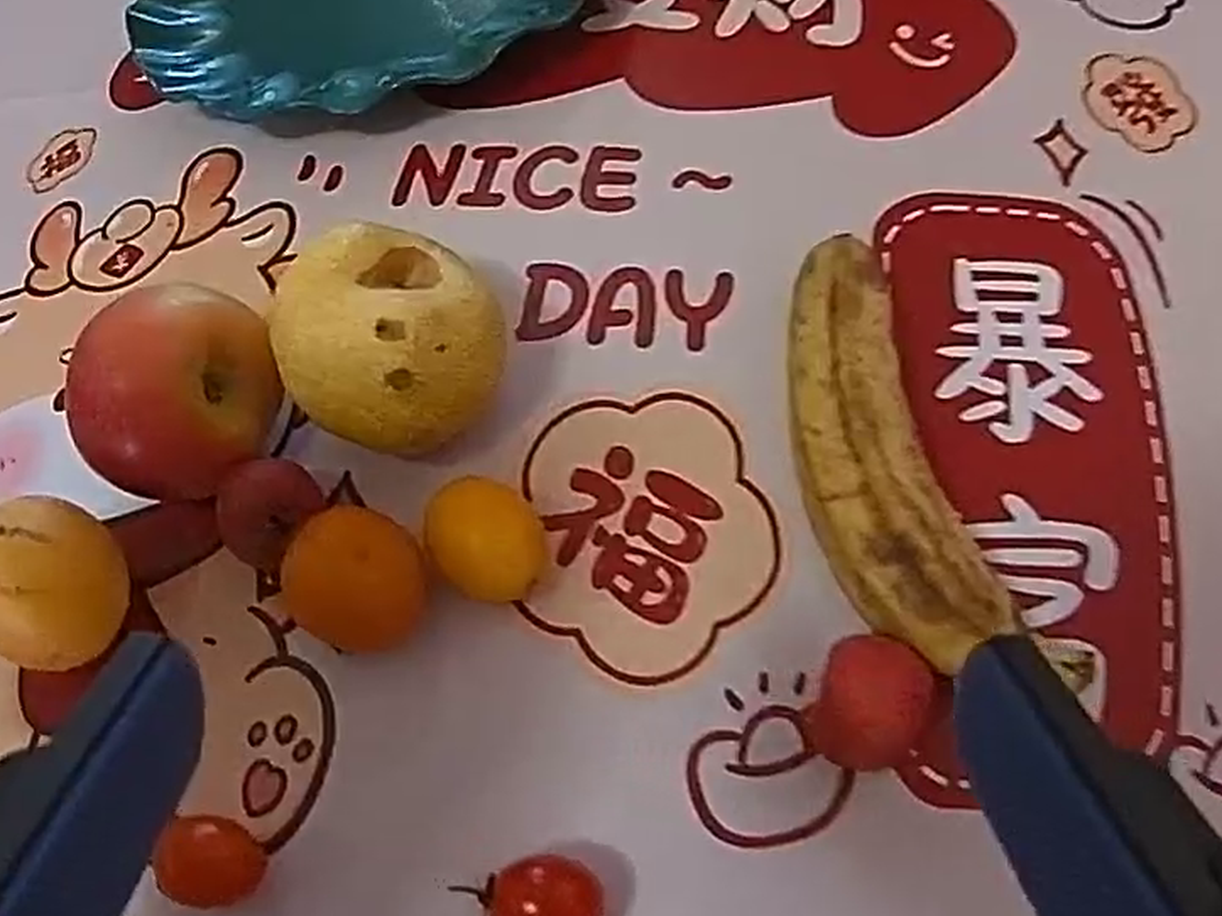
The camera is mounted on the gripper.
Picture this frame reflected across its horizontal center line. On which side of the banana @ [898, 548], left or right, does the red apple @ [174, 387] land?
left
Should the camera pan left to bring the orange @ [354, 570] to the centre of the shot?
yes
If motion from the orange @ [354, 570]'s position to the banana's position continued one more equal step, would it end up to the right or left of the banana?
right
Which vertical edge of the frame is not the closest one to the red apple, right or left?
right
